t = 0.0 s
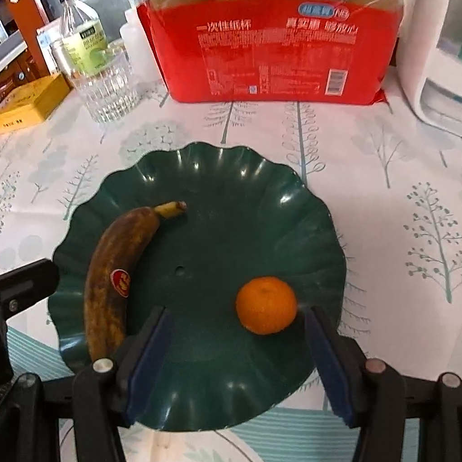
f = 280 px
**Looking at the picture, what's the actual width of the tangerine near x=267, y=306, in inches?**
1.6 inches.

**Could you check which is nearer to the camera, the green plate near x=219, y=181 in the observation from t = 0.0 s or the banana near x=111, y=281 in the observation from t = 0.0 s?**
The banana.

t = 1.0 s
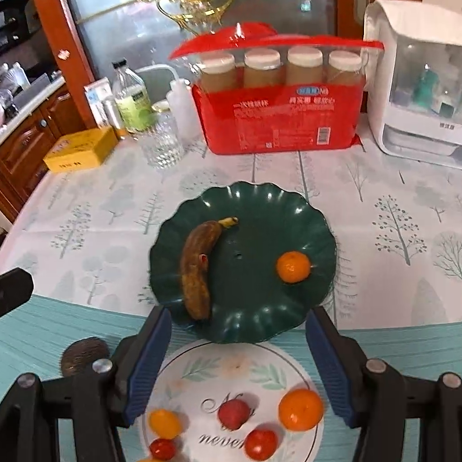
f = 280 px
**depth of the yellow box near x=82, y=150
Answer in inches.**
21.0 inches.

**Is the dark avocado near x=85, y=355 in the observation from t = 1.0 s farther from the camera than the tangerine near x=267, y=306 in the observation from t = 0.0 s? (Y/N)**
Y.

